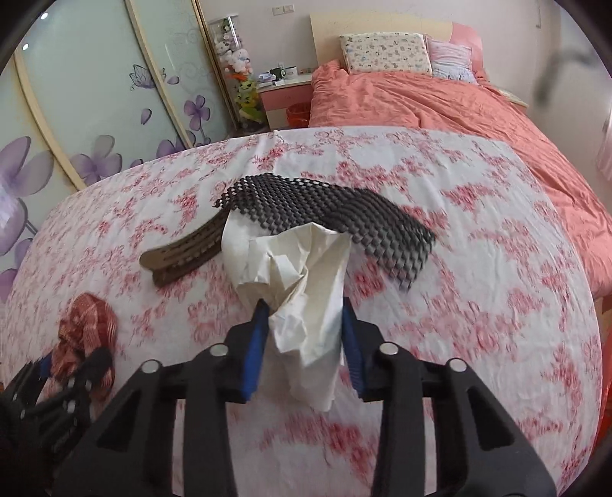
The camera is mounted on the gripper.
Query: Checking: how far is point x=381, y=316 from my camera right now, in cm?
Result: Approximately 12 centimeters.
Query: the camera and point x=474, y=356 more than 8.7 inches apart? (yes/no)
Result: No
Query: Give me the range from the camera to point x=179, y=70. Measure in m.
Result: Depth: 1.09 meters.
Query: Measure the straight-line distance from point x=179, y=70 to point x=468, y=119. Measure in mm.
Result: The distance is about 1773 millimeters.
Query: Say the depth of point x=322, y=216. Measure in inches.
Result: I'd say 6 inches.
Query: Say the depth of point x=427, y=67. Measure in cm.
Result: 117 centimeters.
